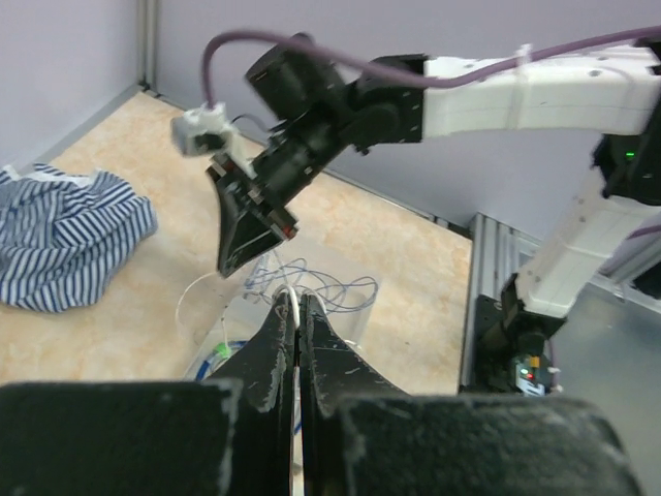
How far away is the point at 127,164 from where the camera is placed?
71.2cm

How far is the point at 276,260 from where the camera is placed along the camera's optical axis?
0.682 m

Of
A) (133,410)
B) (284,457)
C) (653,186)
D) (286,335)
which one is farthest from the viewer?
(653,186)

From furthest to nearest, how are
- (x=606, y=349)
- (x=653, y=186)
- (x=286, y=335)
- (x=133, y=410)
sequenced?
(x=606, y=349)
(x=653, y=186)
(x=286, y=335)
(x=133, y=410)

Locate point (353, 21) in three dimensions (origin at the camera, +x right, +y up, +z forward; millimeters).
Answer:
(37, 370, 729)

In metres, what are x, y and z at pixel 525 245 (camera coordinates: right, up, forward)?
(0.378, 0.005, 0.898)

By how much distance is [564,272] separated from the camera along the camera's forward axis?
53.3cm

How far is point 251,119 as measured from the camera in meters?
0.896

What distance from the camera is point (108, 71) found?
0.779m

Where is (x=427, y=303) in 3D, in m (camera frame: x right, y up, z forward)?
(0.154, -0.089, 0.732)

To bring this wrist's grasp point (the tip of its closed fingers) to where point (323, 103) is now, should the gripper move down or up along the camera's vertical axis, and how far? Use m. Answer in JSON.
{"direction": "up", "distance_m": 0.153}

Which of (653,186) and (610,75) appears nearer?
(610,75)

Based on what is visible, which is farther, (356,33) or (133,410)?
(356,33)

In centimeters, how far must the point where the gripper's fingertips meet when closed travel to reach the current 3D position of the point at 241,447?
11.1

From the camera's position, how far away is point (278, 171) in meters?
0.436

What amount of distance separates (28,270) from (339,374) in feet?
1.855

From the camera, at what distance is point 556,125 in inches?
15.92

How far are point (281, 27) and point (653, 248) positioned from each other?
2.535 feet

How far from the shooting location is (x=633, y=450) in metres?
0.673

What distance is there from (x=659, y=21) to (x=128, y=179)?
79.2cm

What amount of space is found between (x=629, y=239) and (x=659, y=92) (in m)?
0.559

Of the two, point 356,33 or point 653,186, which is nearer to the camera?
point 653,186

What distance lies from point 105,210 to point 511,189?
0.706 meters

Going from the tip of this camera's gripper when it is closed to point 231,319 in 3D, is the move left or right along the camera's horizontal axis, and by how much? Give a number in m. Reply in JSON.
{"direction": "left", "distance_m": 0.123}

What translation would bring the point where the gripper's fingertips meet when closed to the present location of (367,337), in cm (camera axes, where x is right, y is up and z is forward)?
(6.3, -11.0, 50.4)

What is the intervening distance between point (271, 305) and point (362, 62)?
13.61 inches

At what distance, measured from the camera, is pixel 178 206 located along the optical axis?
69.4 cm
